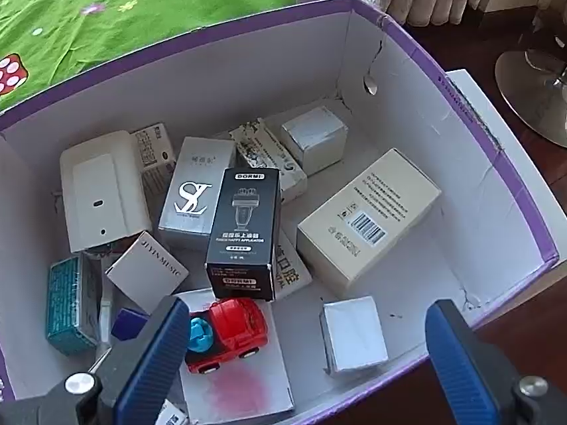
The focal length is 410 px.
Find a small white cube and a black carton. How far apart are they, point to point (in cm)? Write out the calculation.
Small white cube: pixel (354, 336), depth ≈ 24.0 cm
Black carton: pixel (245, 233), depth ≈ 23.9 cm
Gap across the image ≈ 9.2 cm
Depth gap = 24.0 - 23.9 = 0.1 cm
Distance = sqrt(gap across the image^2 + depth gap^2) = sqrt(9.2^2 + 0.1^2) = 9.2 cm
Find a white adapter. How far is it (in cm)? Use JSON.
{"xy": [104, 193], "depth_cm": 25.8}
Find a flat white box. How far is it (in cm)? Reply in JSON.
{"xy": [237, 386], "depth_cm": 22.5}
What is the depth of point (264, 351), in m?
0.237
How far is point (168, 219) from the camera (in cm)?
27.7
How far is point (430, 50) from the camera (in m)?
1.173
